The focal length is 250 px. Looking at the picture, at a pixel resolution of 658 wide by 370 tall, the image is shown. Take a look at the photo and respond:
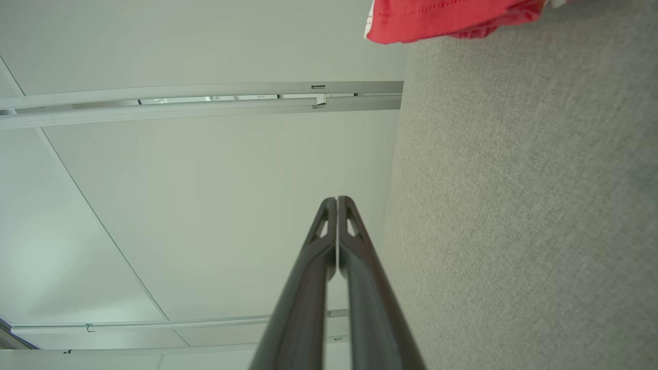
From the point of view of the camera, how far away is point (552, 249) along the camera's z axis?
0.446ft

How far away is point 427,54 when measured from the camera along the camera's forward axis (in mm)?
281

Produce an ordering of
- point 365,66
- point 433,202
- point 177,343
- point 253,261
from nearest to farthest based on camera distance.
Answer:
point 433,202 → point 365,66 → point 253,261 → point 177,343

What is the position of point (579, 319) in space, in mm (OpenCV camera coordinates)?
(129, 69, 122)

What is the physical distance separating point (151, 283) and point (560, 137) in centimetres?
131.5

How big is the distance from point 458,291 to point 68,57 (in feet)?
3.01

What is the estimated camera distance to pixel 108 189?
0.78 metres

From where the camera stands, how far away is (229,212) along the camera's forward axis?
0.86 metres

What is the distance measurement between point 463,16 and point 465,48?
0.10 meters

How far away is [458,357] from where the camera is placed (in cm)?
23.2

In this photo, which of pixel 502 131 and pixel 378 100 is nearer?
pixel 502 131

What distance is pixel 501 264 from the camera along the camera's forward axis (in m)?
0.17

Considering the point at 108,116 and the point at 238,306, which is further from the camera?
the point at 238,306

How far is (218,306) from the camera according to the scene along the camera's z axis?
113.4cm

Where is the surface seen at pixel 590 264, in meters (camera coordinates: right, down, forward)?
(0.127, 0.039, 0.116)

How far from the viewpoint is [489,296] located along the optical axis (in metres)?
0.19

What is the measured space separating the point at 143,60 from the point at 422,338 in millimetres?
801

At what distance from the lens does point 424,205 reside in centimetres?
29.1

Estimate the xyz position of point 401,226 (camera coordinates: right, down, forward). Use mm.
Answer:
(110, 63, 376)

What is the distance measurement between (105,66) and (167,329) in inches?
47.33

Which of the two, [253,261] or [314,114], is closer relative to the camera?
[314,114]

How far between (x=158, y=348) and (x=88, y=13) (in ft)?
5.05

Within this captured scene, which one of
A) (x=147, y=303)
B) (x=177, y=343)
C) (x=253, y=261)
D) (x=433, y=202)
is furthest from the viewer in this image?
(x=177, y=343)
